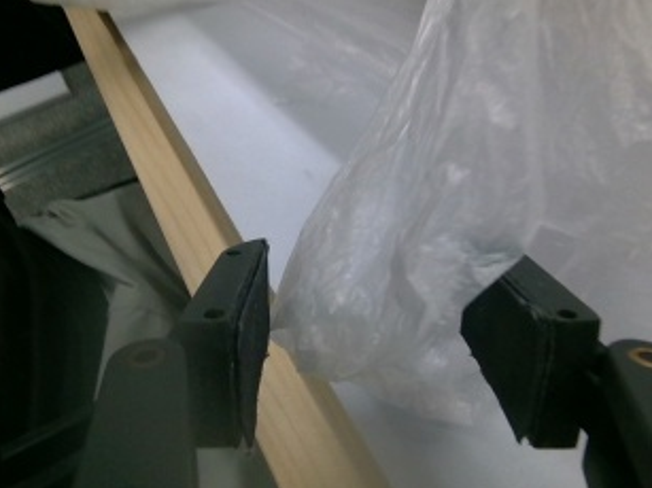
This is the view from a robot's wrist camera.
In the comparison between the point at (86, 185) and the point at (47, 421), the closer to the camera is the point at (47, 421).
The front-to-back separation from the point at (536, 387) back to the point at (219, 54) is 189mm.
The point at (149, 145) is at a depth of 240mm.
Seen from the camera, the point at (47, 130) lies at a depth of 1376mm.
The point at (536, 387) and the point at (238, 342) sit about 48mm from each other.
